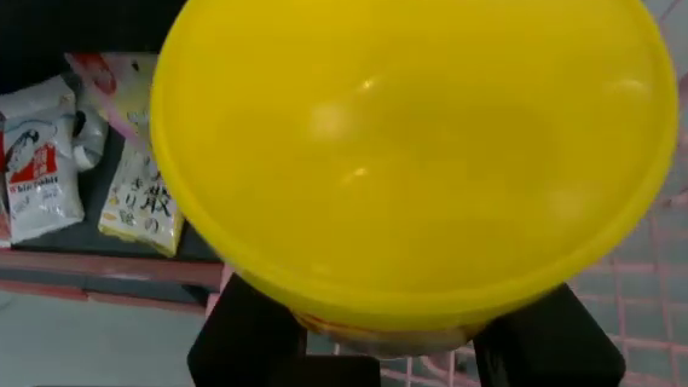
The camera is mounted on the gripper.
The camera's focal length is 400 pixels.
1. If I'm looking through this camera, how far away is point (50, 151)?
about 547 mm
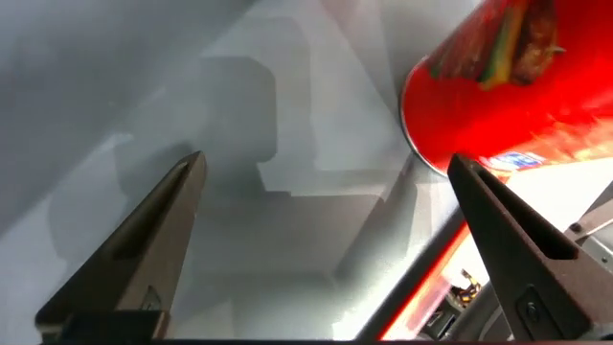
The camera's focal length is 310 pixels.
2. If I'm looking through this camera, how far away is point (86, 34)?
about 149 mm
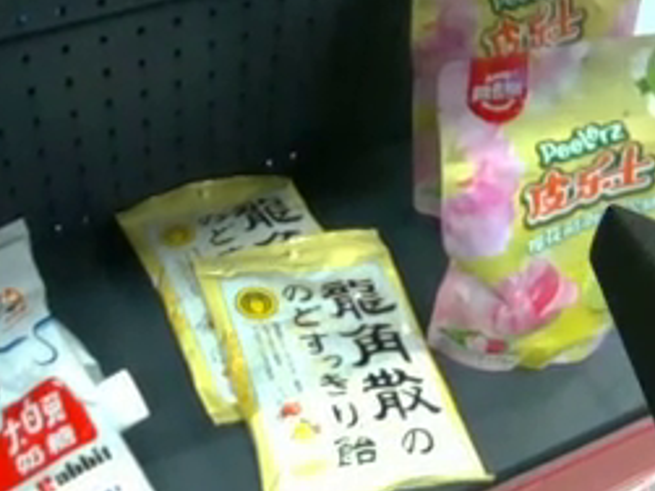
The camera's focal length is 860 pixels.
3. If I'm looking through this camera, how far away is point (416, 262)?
about 625 mm
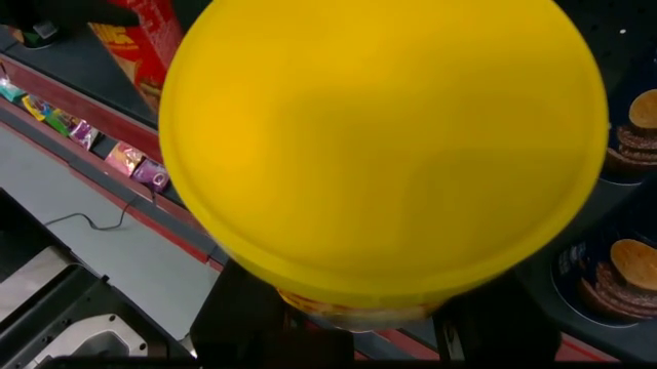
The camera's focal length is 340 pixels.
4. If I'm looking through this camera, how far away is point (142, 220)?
about 1325 mm
